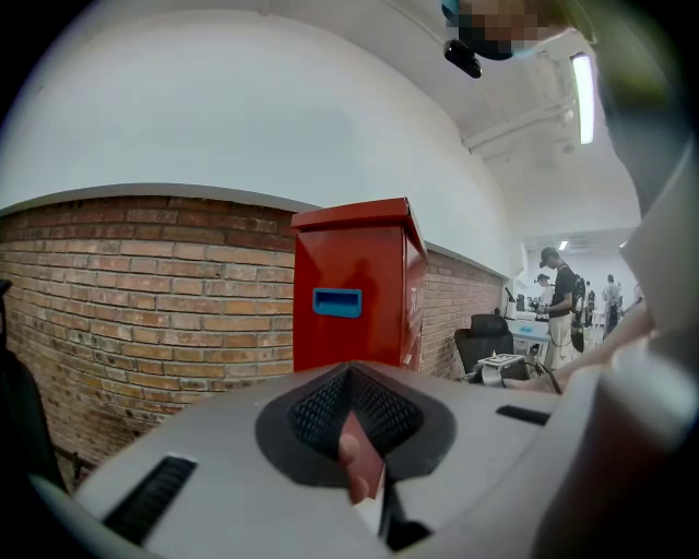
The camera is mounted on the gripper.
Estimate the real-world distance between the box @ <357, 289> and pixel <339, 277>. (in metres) The distance is about 0.034 metres.
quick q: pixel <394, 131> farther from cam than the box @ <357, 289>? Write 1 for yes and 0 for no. 1
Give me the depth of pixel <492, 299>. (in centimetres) Roughly 190.7 centimetres from the viewpoint.
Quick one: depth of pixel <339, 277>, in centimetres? Roughly 22.6 centimetres.
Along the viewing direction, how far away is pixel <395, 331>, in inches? Close to 7.3 inches.
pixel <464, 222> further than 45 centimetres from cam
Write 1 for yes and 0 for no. 1
